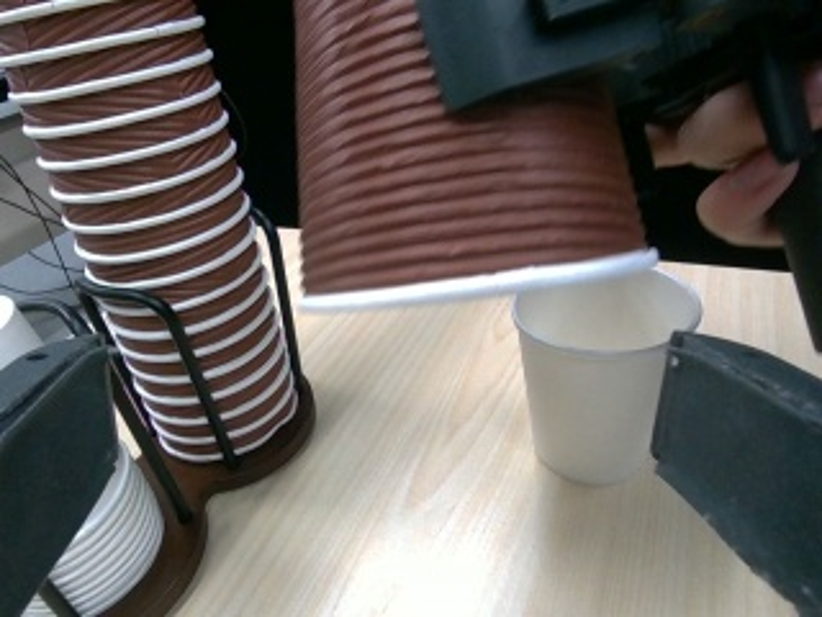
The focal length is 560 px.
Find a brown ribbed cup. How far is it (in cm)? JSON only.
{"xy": [445, 196], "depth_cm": 11.0}
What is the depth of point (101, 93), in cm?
21.2
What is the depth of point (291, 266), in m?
0.52
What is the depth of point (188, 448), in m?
0.30
